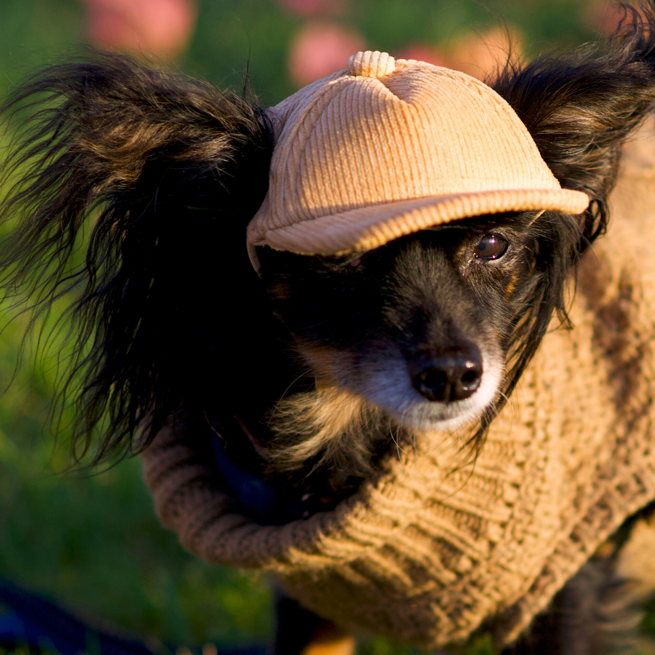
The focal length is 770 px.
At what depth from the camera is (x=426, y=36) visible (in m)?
5.41

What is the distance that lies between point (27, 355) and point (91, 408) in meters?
1.71

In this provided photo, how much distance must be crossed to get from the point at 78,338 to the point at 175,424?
10.2 inches

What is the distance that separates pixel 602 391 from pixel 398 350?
0.55 meters

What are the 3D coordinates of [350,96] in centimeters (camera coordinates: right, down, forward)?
(3, -34, 112)

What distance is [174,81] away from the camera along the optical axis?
1244 mm

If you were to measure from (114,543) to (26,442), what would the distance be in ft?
1.89

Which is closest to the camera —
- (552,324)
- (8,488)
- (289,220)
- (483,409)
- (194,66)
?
(289,220)

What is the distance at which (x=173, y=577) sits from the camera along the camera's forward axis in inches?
95.0

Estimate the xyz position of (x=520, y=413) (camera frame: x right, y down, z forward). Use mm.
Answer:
(363, 162, 1454)

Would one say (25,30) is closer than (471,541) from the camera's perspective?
No

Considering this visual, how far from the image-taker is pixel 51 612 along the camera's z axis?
197 centimetres

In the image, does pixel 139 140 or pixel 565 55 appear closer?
pixel 139 140

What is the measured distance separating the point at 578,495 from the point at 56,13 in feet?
20.2

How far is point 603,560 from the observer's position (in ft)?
5.47

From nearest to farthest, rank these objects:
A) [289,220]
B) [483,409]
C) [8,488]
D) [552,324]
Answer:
[289,220]
[483,409]
[552,324]
[8,488]

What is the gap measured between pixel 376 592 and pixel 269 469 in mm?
316

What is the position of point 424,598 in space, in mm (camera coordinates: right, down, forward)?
(187, 524, 1500)

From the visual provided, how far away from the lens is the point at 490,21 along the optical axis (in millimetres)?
3742

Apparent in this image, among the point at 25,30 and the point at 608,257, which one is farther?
the point at 25,30

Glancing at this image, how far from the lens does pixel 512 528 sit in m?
1.43

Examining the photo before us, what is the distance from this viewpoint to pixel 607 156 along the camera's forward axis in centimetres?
138

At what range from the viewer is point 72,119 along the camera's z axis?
117cm
